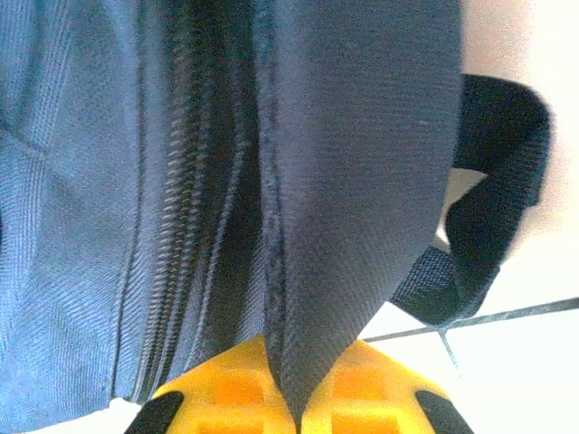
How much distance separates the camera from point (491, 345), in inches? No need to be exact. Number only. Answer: 4
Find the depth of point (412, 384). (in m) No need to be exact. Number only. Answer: 0.06
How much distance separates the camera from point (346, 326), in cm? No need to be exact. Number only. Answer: 7
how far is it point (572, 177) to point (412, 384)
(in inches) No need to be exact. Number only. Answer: 3
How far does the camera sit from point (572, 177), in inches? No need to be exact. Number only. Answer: 4
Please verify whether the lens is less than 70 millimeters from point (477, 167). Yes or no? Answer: No.
